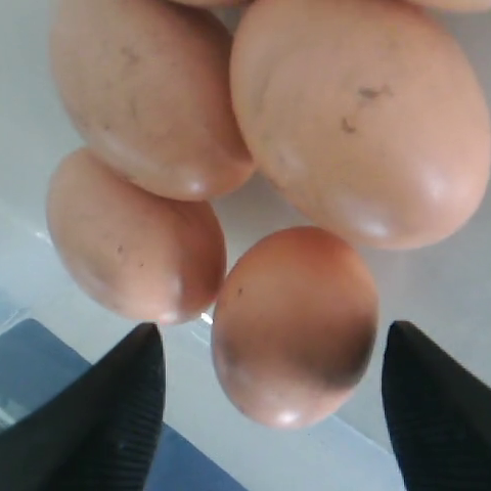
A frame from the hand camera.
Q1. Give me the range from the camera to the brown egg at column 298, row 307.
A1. The camera is 11.2 centimetres from the brown egg at column 298, row 307.

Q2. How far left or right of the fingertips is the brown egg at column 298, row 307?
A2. Something like 0.6 centimetres to the right.

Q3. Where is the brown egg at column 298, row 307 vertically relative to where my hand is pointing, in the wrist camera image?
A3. The brown egg at column 298, row 307 is 1.5 centimetres up.

